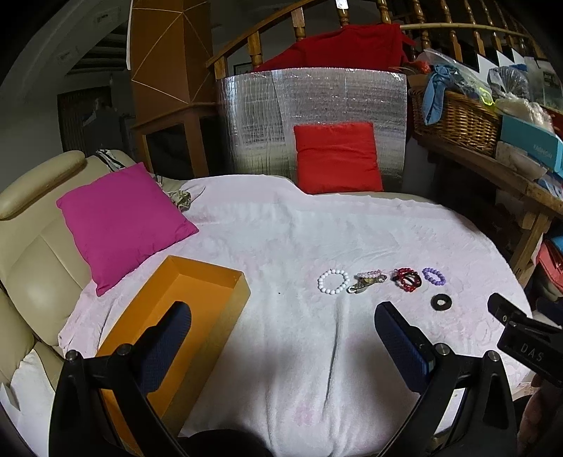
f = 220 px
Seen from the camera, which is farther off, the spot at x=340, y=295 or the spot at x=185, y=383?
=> The spot at x=340, y=295.
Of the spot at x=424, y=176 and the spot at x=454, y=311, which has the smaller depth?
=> The spot at x=454, y=311.
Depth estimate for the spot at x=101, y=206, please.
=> 0.485 metres.
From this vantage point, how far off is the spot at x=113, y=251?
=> 0.472 metres.
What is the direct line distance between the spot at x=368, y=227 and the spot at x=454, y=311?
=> 0.336 metres.
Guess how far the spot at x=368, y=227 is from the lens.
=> 0.575 metres.
